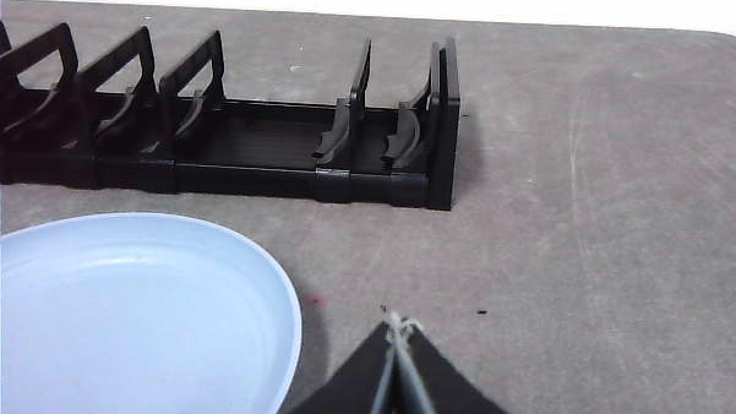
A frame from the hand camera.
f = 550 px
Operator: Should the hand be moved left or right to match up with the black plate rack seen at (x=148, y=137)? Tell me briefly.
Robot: Left, as far as I can tell.
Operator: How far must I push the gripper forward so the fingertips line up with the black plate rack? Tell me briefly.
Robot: Close to 0.314 meters.
